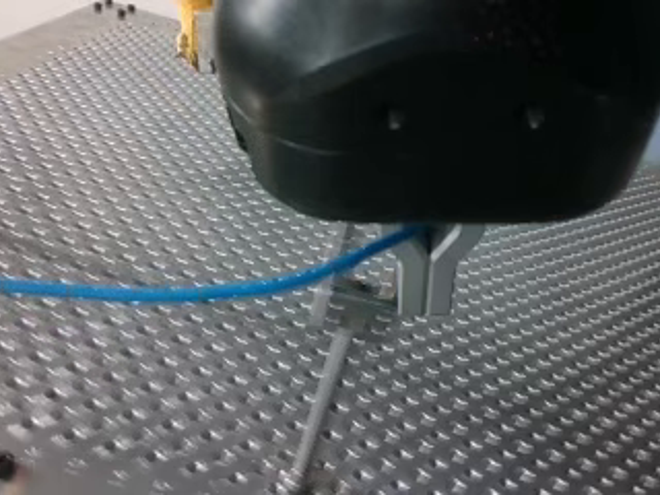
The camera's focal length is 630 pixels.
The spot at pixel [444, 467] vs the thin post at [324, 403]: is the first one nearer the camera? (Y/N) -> N
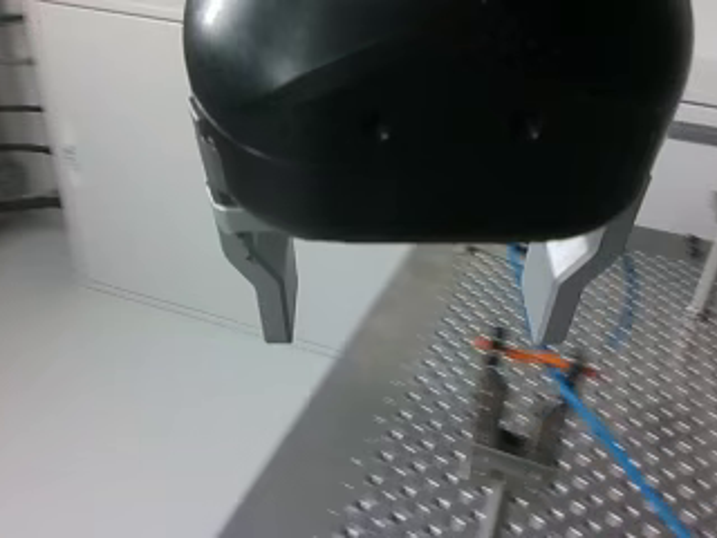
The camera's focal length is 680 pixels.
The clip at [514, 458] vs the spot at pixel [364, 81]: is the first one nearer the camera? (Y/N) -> N
